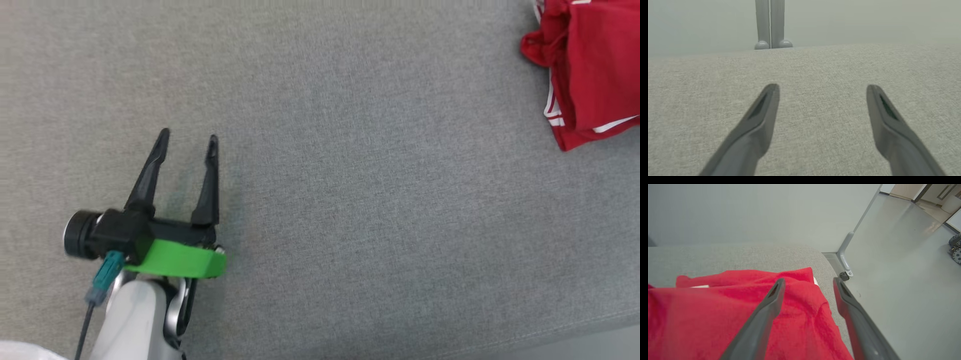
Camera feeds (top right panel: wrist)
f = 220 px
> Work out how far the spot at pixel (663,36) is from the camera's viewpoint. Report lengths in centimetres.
approx. 54.2cm
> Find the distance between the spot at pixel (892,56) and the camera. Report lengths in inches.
approx. 12.4in
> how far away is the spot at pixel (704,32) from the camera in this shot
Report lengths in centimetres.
approx. 56.4cm
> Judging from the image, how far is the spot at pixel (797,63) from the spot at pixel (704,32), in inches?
approx. 15.5in
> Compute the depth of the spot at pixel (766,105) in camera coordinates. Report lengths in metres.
approx. 0.091m
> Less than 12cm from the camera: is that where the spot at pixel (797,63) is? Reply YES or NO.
NO
